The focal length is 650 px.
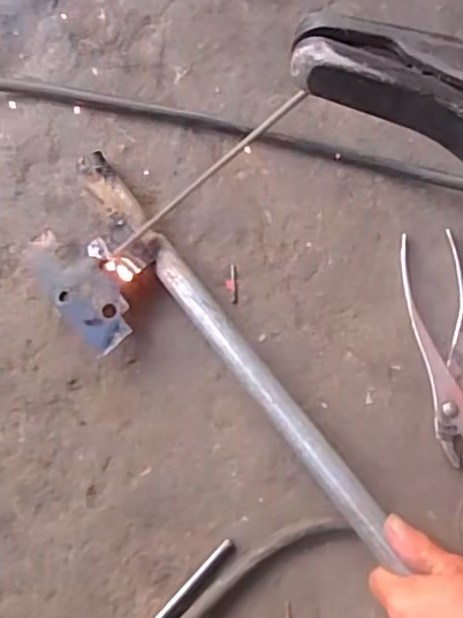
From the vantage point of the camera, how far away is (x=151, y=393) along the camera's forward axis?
0.56 meters

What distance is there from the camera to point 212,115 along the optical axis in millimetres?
580

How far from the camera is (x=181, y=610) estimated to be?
0.52 m

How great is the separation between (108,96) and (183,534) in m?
0.38

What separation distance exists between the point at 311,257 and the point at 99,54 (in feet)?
0.94

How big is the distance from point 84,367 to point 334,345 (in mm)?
210

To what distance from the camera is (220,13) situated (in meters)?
0.61

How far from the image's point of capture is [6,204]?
1.951 feet

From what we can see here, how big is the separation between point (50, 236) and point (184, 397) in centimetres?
17.6

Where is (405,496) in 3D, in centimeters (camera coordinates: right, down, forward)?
(14.1, 14.6, 52.1)

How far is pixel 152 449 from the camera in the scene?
54.8cm

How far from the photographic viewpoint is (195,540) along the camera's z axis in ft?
1.75

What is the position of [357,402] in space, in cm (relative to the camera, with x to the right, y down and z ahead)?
(10.6, 7.5, 53.7)

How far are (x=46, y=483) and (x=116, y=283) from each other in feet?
0.55

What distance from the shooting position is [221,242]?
22.49 inches

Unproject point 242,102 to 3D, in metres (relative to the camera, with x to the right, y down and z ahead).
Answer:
(0.012, -0.195, 0.590)

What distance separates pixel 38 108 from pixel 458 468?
0.49m

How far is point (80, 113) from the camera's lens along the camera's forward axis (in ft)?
1.97
